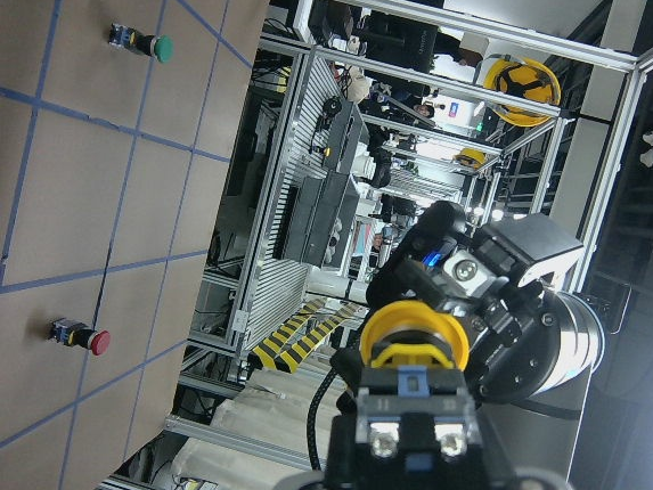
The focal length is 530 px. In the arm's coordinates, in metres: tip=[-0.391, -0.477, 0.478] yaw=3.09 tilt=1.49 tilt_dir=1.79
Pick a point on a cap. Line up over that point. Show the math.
Cap: at (413, 333)
Spot straight below the gripper: left of the image
Error right in the image ≈ 0.033 m
Error up in the image ≈ -0.024 m
Image right, in the arm's axes = (cos(yaw), sin(yaw)) = (cos(3.09), sin(3.09)) = (-0.999, 0.052)
Image up, in the arm's axes = (-sin(yaw), cos(yaw)) = (-0.052, -0.999)
Move = error right × image right + error up × image up = 0.033 × (-0.999, 0.052) + (-0.024) × (-0.052, -0.999) = (-0.032, 0.026) m
Target = tip + move = (-0.391, -0.477) + (-0.032, 0.026) = (-0.423, -0.451) m
Length of the move = √((-0.032)² + 0.026²) = 0.041 m
Lined up before the move (within 0.02 m)? 0.041 ≥ 0.02, so no
